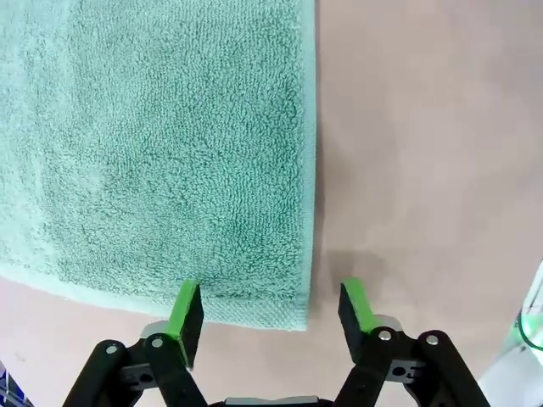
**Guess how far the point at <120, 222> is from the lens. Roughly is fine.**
Measured from the camera, the point at <120, 222> is 16 cm away.

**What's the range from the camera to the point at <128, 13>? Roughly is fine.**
In this image, the depth of the point at <128, 13> is roughly 12 cm.

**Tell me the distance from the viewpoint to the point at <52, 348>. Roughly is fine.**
From the lens, the point at <52, 348> is about 23 cm away.

